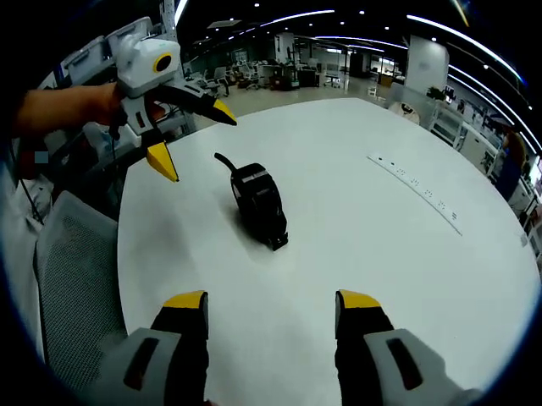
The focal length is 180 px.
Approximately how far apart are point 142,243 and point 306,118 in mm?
585

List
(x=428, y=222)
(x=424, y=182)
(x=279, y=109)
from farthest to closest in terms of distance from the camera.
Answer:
(x=279, y=109), (x=424, y=182), (x=428, y=222)

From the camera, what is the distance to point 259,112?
2.021 ft

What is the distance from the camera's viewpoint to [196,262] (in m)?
0.226

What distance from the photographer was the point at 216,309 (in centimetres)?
18.4

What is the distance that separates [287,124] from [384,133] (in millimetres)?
335

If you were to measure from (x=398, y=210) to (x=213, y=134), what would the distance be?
1.732 ft

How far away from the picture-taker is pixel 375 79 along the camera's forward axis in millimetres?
4144

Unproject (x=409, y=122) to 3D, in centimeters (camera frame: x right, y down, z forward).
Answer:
(66.5, -42.9, 62.1)

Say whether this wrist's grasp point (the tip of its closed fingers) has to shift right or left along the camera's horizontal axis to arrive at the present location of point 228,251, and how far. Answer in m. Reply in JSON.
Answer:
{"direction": "left", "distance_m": 0.068}

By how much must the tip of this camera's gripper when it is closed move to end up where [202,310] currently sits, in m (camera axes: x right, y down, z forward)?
(-0.041, -0.009, -0.048)

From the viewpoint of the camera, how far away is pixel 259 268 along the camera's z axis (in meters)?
0.220

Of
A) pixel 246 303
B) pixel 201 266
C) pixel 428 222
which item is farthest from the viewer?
pixel 428 222

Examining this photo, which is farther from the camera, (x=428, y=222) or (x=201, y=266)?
(x=428, y=222)

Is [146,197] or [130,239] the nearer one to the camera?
[130,239]

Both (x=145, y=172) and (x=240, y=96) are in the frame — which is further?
(x=240, y=96)

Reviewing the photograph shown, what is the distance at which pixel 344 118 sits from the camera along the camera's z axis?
55.6cm

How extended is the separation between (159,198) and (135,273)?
17.1 cm

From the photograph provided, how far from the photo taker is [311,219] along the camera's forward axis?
0.877 ft

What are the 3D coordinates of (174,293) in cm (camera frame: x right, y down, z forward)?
(-13.5, 11.4, 19.5)

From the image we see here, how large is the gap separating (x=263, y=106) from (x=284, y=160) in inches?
120.40

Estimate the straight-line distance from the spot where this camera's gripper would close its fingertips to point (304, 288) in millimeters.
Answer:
87

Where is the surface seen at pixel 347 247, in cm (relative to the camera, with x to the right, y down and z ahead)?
(10.2, 5.4, 23.2)

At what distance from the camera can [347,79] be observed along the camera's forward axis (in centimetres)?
431.8

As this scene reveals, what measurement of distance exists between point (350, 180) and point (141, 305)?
41.8 cm

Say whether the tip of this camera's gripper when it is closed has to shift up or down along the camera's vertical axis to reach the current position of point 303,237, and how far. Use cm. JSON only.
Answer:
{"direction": "up", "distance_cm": 2.2}

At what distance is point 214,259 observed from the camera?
23.0 centimetres
